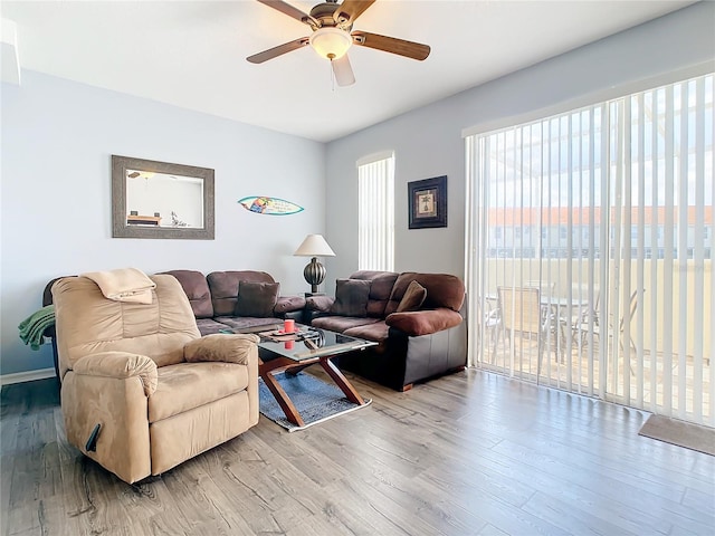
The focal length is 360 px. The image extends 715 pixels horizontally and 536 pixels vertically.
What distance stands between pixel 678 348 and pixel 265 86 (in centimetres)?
400

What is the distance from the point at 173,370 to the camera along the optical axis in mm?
2133

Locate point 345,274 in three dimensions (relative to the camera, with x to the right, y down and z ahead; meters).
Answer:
(-0.17, 0.09, 5.24)

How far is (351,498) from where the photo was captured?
1.70 m

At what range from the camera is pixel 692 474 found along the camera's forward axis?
1.87m

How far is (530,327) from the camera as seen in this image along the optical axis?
3.22 metres

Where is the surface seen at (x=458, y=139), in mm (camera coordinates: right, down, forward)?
(1040, -1327, 3742)

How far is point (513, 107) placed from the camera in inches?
130

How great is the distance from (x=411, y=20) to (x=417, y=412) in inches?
109

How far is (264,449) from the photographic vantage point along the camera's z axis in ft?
7.02

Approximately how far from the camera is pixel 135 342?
231 cm

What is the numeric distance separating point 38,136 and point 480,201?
164 inches

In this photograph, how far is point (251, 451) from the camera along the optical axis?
2.12 meters

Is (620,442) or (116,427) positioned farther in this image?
(620,442)

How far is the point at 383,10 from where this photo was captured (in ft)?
7.90

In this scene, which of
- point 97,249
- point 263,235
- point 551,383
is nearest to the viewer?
point 551,383

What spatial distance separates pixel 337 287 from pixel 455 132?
211cm

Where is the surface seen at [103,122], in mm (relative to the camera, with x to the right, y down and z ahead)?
(-2540, -1457, 3637)

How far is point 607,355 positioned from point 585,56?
2334 mm

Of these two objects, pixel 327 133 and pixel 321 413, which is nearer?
pixel 321 413

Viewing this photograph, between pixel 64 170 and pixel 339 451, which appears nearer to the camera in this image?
pixel 339 451

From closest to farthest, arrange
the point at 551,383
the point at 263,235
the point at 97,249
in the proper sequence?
the point at 551,383
the point at 97,249
the point at 263,235

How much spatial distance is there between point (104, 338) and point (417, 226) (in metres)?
3.10
